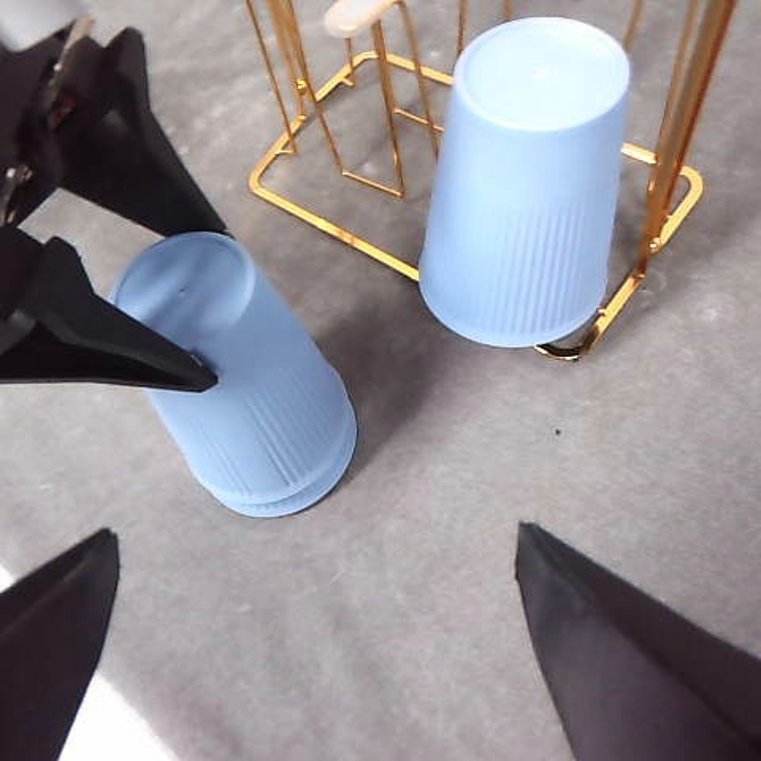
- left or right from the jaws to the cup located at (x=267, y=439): left
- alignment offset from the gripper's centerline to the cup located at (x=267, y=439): left by 0.8 inches; down by 2.3 inches
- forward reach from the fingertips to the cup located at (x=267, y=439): 6.3 inches
